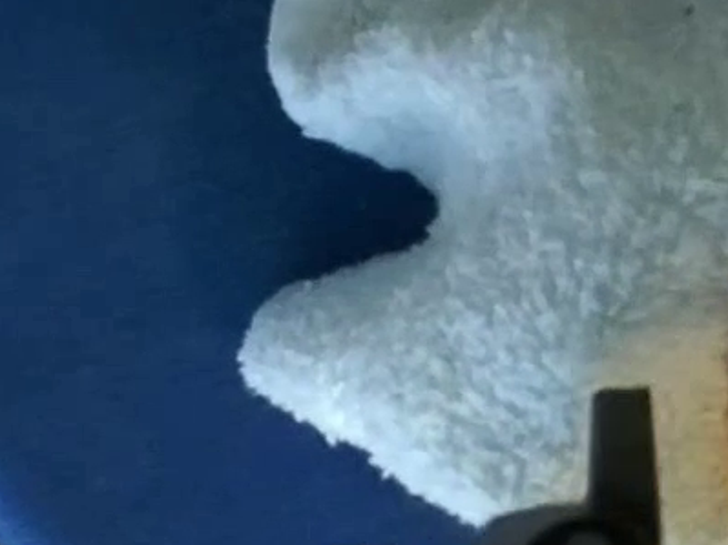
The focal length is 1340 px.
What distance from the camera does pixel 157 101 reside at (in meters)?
0.285

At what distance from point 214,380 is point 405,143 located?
0.085 m

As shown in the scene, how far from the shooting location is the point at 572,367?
0.190 metres

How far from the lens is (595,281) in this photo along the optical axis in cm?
18.7

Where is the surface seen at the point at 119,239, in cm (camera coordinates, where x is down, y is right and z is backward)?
(-0.7, -5.0, -29.6)

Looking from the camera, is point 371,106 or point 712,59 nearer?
point 712,59

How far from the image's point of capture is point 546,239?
0.629ft

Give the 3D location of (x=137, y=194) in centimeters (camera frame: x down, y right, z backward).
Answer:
(-1.6, -4.6, -29.3)

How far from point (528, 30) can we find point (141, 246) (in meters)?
0.124

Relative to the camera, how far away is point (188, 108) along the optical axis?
0.936ft

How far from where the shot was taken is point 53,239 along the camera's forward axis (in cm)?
29.7

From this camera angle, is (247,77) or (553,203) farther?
(247,77)

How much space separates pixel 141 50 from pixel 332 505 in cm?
11.0

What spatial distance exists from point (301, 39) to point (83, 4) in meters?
0.045

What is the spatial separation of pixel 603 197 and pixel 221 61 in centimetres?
11.8

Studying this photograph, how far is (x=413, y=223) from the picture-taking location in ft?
0.944

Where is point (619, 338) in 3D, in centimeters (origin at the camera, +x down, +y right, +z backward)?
(0.9, 3.6, -18.6)

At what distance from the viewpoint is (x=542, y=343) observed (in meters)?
0.192

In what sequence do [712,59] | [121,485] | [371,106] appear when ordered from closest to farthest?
[712,59]
[371,106]
[121,485]

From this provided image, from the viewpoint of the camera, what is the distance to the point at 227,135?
0.287m

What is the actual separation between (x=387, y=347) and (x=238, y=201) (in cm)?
8.8

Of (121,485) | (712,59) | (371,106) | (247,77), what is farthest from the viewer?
(121,485)
